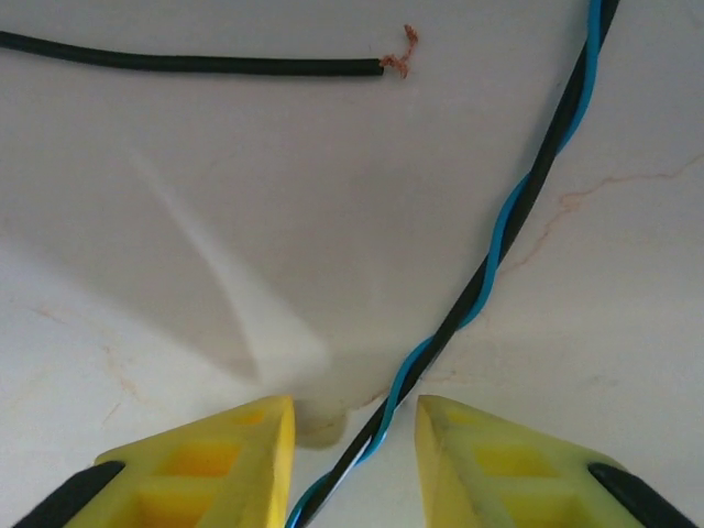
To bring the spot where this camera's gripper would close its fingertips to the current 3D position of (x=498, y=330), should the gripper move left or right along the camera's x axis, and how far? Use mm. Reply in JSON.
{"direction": "right", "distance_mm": 31}

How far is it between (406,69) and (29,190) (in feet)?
0.288

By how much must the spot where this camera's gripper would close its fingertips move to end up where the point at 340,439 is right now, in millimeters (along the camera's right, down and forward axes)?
(-3, 6, 4)

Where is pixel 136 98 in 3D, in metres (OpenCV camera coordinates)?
(-0.046, -0.036, 0.093)

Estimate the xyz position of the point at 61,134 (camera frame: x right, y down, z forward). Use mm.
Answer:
(-64, -29, 95)

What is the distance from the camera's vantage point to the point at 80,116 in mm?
94

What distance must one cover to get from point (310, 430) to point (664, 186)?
9.2 cm

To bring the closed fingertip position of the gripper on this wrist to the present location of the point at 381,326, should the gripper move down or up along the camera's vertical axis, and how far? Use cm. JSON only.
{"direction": "up", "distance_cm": 2.0}

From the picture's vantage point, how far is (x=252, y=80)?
3.58 inches

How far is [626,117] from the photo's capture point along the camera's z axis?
87 millimetres

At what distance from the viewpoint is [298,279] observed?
0.095 meters

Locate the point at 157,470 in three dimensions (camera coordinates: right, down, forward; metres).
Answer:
(-0.028, 0.031, 0.064)

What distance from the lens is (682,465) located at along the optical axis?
9.4 cm

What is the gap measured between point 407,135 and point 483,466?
6.4 cm

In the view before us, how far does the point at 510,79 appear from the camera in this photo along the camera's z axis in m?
0.088

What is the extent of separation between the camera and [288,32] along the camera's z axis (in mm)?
89

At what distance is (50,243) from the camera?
9.8 centimetres

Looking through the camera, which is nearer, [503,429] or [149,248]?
[503,429]

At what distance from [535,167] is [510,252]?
1.8 centimetres

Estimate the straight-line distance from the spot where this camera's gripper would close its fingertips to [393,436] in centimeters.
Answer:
1.0

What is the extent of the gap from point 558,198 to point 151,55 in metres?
0.091

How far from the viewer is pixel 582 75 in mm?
86

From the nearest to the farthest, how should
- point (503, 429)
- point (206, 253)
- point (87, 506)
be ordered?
1. point (87, 506)
2. point (503, 429)
3. point (206, 253)

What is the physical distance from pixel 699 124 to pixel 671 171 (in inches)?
0.40

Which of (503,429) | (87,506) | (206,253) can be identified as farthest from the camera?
(206,253)

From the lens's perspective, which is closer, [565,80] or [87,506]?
[87,506]
